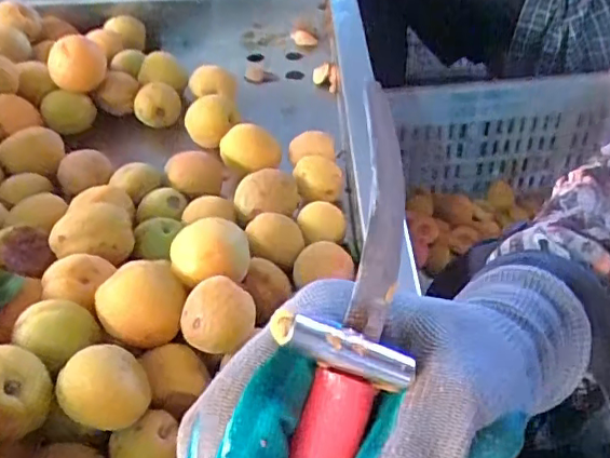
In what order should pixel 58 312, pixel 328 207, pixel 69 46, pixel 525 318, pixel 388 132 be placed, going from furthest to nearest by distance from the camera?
pixel 388 132 > pixel 69 46 > pixel 328 207 > pixel 58 312 > pixel 525 318

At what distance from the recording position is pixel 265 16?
2.007ft

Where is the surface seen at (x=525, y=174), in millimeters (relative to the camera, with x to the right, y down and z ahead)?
(331, -82, 884)

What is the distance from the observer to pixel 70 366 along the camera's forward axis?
0.931 feet

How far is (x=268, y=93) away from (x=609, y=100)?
1.796 feet

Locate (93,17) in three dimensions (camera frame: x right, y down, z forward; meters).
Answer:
(-0.212, -0.212, 0.616)

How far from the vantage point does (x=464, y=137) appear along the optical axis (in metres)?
0.812

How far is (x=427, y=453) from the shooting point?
145 millimetres

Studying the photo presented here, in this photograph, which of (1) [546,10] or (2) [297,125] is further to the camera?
(1) [546,10]

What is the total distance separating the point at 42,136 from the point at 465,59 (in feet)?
2.419

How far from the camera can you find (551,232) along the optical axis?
9.96 inches

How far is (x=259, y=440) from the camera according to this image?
0.456ft

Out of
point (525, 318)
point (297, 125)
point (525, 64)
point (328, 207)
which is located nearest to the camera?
point (525, 318)

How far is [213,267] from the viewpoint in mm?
327

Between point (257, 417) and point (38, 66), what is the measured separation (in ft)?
1.624

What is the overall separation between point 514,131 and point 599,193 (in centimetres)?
55.8

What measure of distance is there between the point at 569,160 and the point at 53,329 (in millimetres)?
795

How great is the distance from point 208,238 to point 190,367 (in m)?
0.069

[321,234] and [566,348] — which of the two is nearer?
[566,348]

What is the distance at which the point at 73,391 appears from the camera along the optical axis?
278 millimetres

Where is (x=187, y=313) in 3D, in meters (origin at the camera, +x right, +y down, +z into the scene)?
(-0.060, 0.043, 0.310)

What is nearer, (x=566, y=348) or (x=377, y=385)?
(x=377, y=385)

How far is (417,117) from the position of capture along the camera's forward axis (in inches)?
29.16
